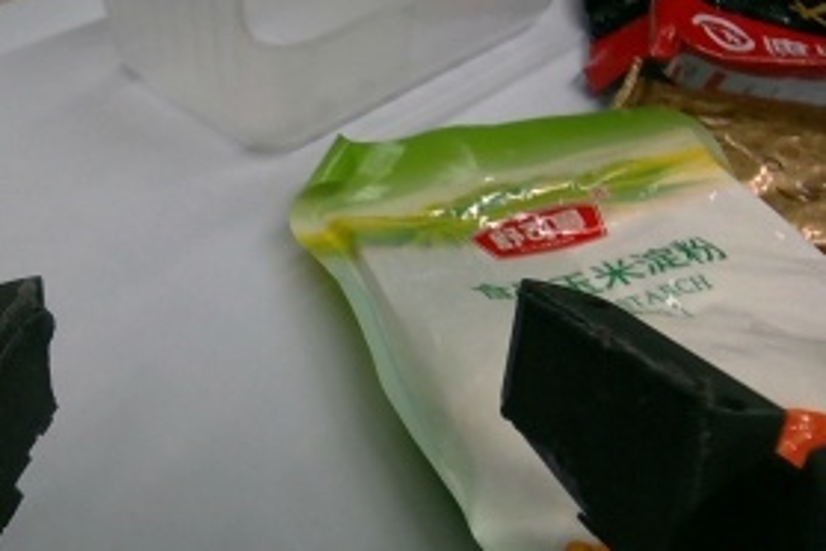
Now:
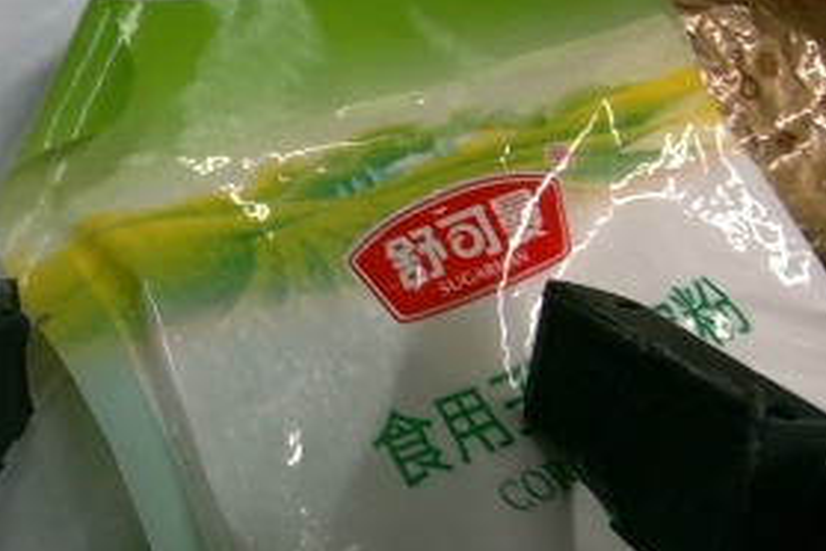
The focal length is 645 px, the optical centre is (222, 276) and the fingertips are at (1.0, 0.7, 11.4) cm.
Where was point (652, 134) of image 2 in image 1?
[669, 179]
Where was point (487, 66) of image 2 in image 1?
[560, 157]
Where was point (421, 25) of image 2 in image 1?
[523, 143]
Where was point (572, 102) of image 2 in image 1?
[610, 167]
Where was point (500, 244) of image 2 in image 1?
[556, 234]
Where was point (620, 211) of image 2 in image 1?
[640, 216]
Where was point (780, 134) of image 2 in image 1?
[806, 188]
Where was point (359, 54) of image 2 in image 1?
[485, 156]
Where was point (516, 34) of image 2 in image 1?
[577, 140]
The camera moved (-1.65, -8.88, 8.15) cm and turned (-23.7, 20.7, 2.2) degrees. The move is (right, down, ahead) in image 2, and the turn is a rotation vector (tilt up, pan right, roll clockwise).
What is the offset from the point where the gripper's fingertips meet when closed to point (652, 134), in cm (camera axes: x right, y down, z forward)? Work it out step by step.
Match in image 1: (669, 179)
Lens distortion: small
Corrected for the turn = (669, 179) rotated by (23.7, -20.7, -2.2) degrees = (413, -101)
Parallax in x = 413 - 652 = -239 px
Pixels from centre = 413 - 222 = 191 px
Depth = (focal length * move right - pixels from centre * move ahead) / parallax = (645 * (-1.65) - 191 * 8.15) / (-239) = (-1064.25 - 1556.65) / (-239) = -2620.9 / (-239) = 11.0 cm
Right of the camera = (x - centre x) * depth / focal length = (652 - 222) * 11.0 / 645 = 7.3 cm
Down from the camera = (y - centre y) * depth / focal length = (134 - 276) * 11.0 / 645 = -2.4 cm
From the fingertips = (right, down, depth) - fingertips = (7.3, -2.4, 11.0) - (1.0, 0.7, 11.4) = (6.3, -3.1, -0.4) cm
Between the fingers? no
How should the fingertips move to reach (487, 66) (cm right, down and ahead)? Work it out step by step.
Match in image 1: (560, 157)
Lens distortion: small
Corrected for the turn = (560, 157) rotated by (23.7, -20.7, -2.2) degrees = (321, -138)
Parallax in y = -138 - 66 = -204 px
Pixels from centre = -138 - 276 = -414 px
Depth = (focal length * move down - pixels from centre * move ahead) / parallax = (645 * (-8.88) - (-414) * 8.15) / (-204) = (-5727.6 - (-3374.1)) / (-204) = -2353.5 / (-204) = 11.5 cm
Right of the camera = (x - centre x) * depth / focal length = (487 - 222) * 11.5 / 645 = 4.7 cm
Down from the camera = (y - centre y) * depth / focal length = (66 - 276) * 11.5 / 645 = -3.7 cm
From the fingertips = (right, down, depth) - fingertips = (4.7, -3.7, 11.5) - (1.0, 0.7, 11.4) = (3.7, -4.4, 0.1) cm
Between the fingers? no
